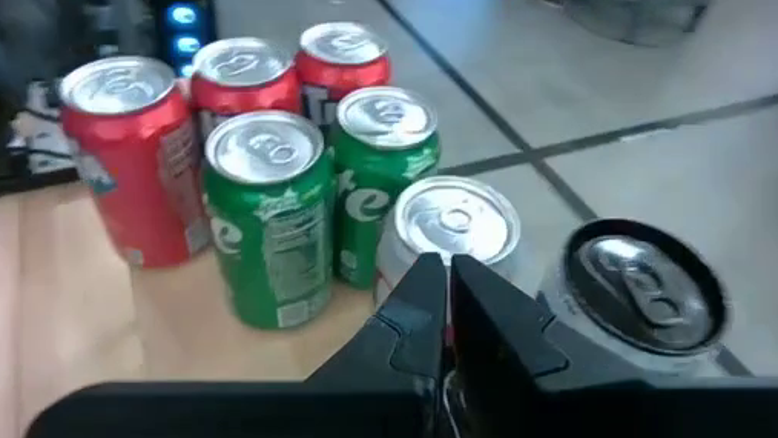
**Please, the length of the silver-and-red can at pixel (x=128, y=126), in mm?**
128 millimetres

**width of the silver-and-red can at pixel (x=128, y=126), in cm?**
6.2 centimetres

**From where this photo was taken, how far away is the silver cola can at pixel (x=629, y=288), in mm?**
158 millimetres

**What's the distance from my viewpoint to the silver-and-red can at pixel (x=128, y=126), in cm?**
25.1 centimetres

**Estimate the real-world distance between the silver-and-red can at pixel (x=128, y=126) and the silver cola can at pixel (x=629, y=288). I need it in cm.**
24.0 centimetres

